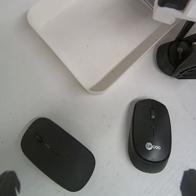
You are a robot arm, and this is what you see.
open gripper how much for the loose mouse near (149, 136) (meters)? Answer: 0.060 m
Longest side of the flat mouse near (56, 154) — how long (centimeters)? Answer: 11.0 cm
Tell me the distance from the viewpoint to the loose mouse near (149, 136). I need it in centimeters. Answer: 24.3 cm
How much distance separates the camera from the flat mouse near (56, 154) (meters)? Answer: 0.241 m
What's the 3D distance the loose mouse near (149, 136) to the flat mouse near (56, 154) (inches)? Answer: 5.2 in
